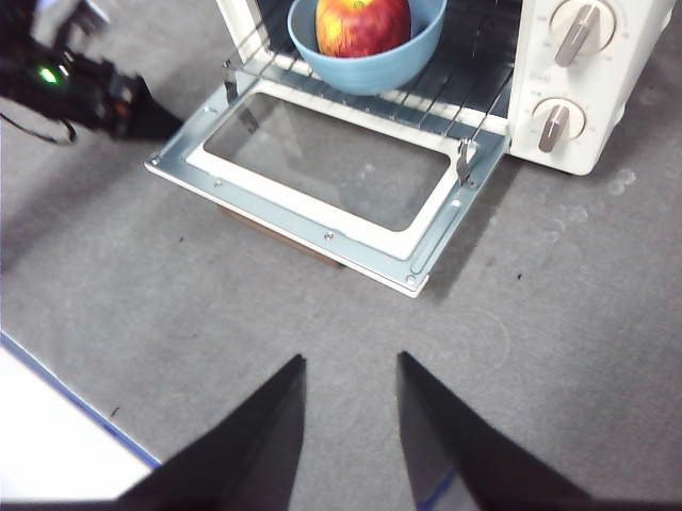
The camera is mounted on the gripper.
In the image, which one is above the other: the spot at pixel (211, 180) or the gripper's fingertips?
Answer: the spot at pixel (211, 180)
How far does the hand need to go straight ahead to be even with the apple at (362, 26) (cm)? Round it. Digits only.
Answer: 28
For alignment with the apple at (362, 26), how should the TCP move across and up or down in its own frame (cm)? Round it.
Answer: right by 1 / up by 10
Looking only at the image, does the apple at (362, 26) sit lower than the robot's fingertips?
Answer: no
